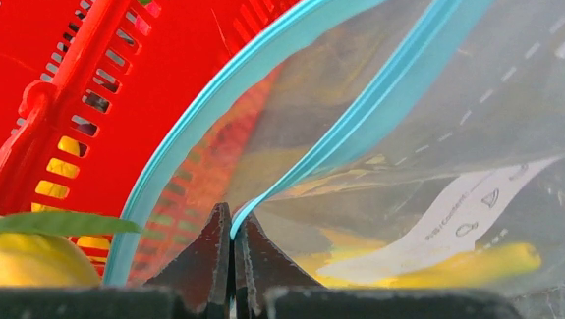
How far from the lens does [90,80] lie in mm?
251

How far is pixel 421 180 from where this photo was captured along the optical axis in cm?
36.1

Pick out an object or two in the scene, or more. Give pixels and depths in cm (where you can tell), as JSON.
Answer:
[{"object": "light blue zipper", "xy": [373, 113]}, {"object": "yellow banana", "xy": [453, 264], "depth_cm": 33.4}]

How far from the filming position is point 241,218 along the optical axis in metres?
0.13

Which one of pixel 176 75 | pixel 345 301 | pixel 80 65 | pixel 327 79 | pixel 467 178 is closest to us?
pixel 345 301

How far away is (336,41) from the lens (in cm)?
45.3

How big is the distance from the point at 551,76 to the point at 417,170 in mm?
125

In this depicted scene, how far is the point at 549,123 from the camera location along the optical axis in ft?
1.13

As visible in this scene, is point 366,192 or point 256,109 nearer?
point 366,192

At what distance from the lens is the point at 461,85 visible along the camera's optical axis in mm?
375

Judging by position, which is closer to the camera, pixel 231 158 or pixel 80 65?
pixel 80 65

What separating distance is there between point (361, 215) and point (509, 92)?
15.4 cm

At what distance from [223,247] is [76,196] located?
8.39 inches

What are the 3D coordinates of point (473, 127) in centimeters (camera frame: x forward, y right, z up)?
(36.1, 15.3, 2.6)

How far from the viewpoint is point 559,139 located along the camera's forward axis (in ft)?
1.12

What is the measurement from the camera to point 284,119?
448mm

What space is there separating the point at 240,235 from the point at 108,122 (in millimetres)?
204

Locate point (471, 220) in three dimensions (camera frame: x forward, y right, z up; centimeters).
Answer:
(34.0, 14.3, -4.7)
